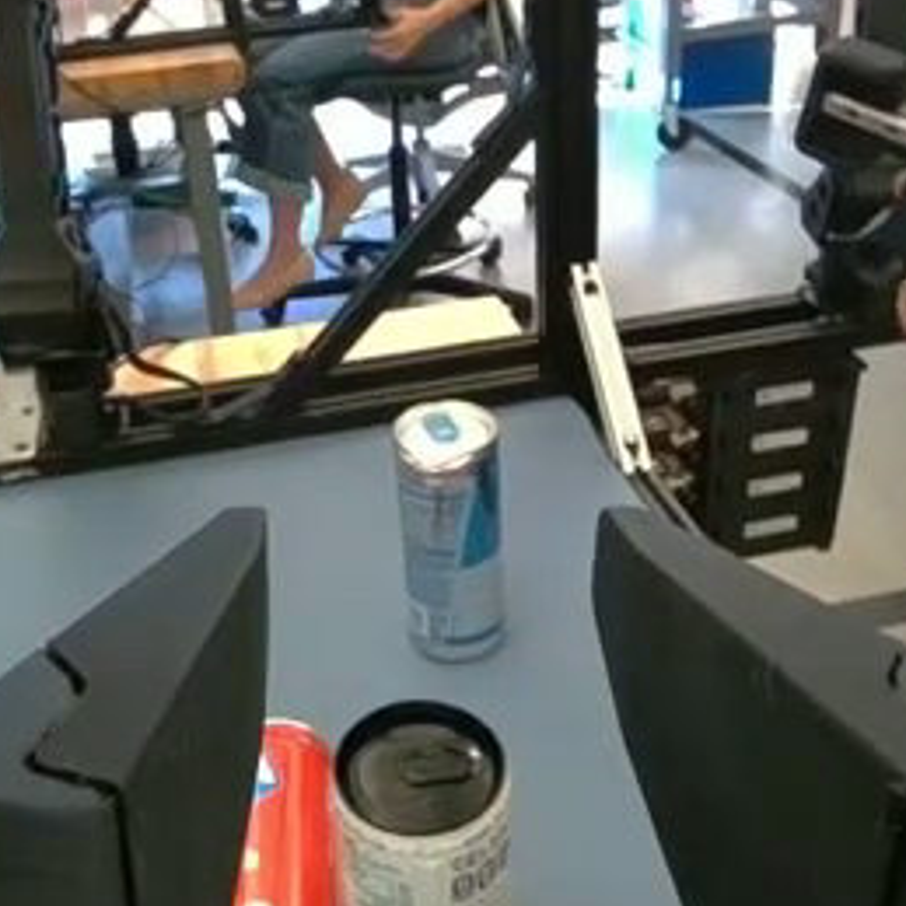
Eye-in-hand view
Question: width of the slim can at (449, 432)?
(A) 2.6 centimeters
(B) 4.8 centimeters
Answer: (B) 4.8 centimeters

Question: How far away from the viewer does the slim can at (449, 432) sit?
(A) 56.2 centimeters
(B) 79.7 centimeters
Answer: (A) 56.2 centimeters

Question: The slim can at (449, 432), length end to end?
(A) 4.3 centimeters
(B) 7.7 centimeters
(C) 13.8 centimeters
Answer: (C) 13.8 centimeters

